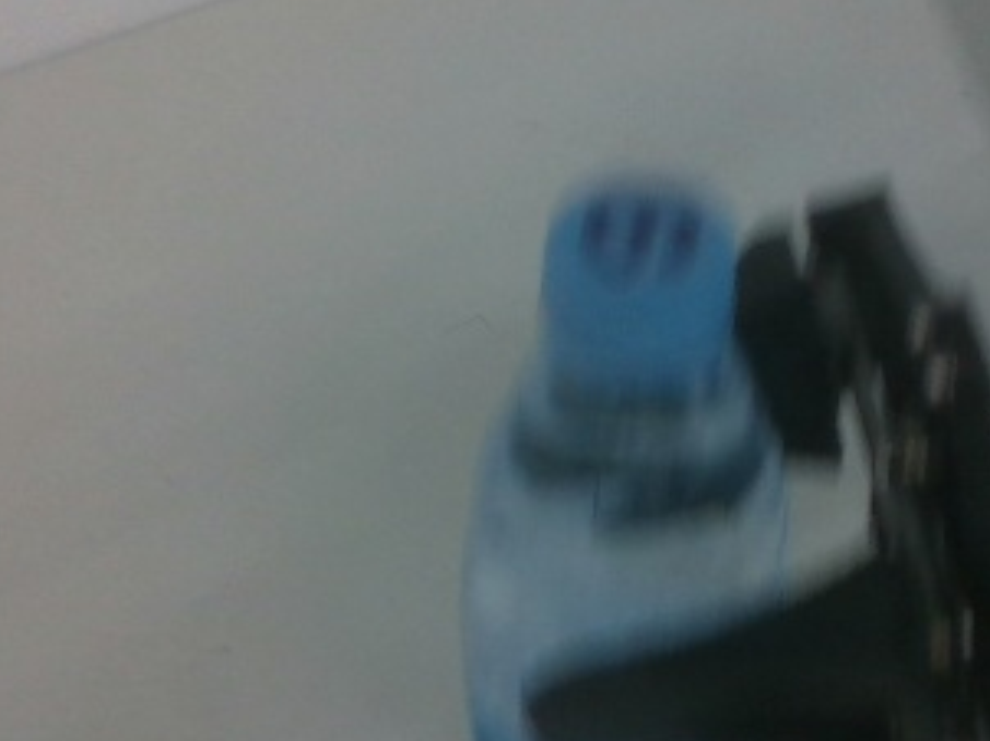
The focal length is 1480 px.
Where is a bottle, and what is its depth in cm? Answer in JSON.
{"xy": [631, 506], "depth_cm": 27.5}
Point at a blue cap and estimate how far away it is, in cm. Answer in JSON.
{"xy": [637, 293], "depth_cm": 26.0}
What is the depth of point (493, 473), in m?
0.302
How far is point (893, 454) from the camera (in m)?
0.257
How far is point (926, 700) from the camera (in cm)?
24.0
